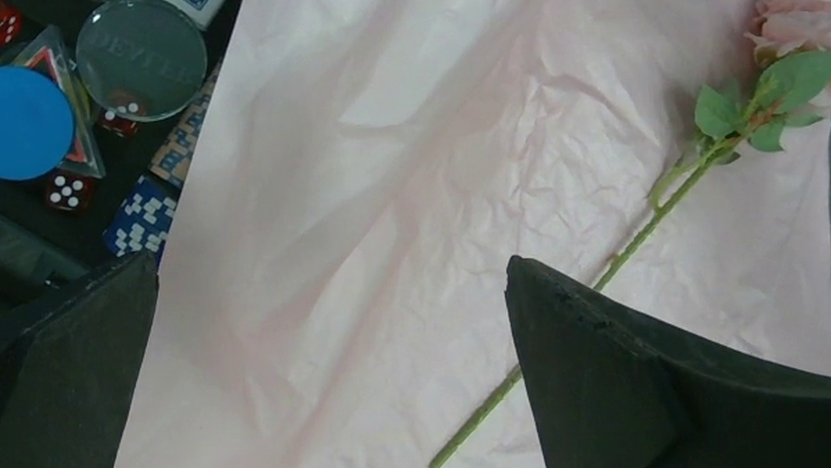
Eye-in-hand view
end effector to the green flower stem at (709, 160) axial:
19.4 cm
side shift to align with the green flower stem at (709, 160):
25.7 cm to the right
